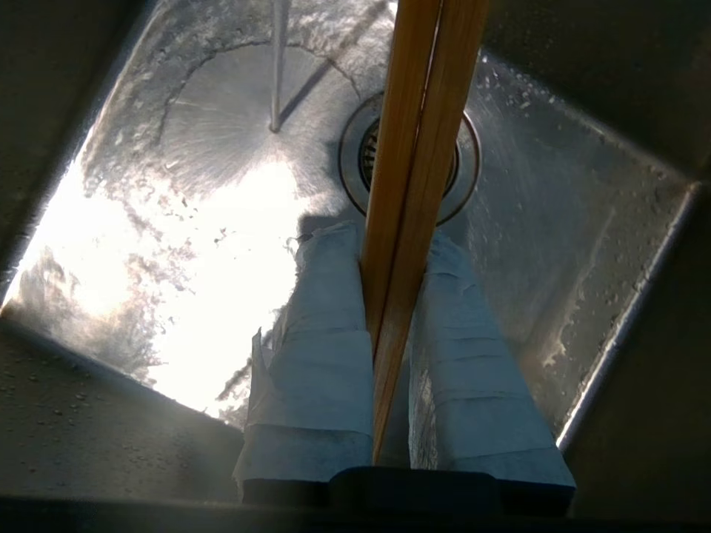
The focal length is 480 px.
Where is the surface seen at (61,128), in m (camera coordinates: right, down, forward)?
(-0.219, -0.103, 0.343)

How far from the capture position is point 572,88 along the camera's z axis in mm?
399

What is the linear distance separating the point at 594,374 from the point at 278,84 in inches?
14.26

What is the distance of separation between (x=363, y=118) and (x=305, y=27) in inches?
3.44

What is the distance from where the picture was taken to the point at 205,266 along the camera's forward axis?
1.241 feet

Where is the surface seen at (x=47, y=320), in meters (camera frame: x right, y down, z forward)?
(-0.243, 0.043, 0.361)

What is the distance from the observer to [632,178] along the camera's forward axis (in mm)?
424

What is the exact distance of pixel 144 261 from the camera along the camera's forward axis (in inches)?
14.63

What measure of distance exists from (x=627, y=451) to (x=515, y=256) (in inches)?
6.72

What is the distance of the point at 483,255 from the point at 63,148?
0.35 m

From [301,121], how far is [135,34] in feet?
0.47

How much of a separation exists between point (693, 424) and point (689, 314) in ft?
0.29

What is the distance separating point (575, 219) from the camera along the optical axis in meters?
0.42

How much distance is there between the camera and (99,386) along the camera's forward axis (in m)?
0.35

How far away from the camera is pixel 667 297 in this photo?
403 mm

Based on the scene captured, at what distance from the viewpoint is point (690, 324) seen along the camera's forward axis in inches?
14.61

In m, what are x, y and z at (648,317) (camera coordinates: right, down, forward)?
(0.249, 0.043, 0.411)

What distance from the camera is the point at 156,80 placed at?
370 millimetres
